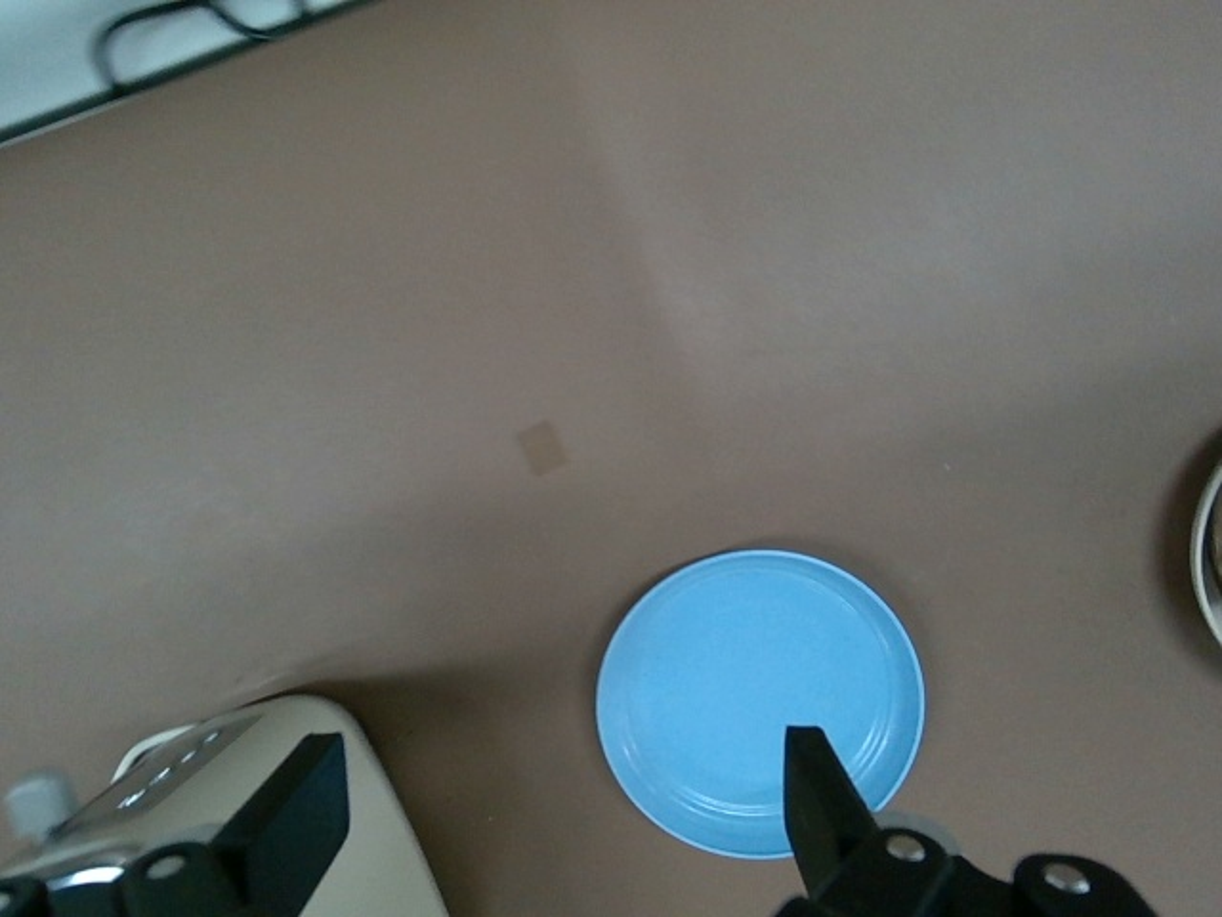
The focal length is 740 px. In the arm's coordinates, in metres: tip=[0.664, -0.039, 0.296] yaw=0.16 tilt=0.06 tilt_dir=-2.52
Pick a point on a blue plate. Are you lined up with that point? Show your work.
Blue plate: pixel (749, 644)
Spot straight below the gripper: (629, 509)
Offset right in the image ≈ 0.074 m
Offset up in the image ≈ -0.086 m
Image right, in the arm's axes = (cos(yaw), sin(yaw)) = (cos(0.16), sin(0.16)) = (0.987, 0.159)
Image up, in the arm's axes = (-sin(yaw), cos(yaw)) = (-0.159, 0.987)
Move = offset right × image right + offset up × image up = 0.074 × (0.987, 0.159) + (-0.086) × (-0.159, 0.987) = (0.087, -0.073) m
New position = tip + move = (0.664, -0.039) + (0.087, -0.073) = (0.751, -0.112) m
Length of the move = √(0.087² + (-0.073)²) = 0.114 m
Lined up (within 0.02 m)? 0.114 ≥ 0.02, so no
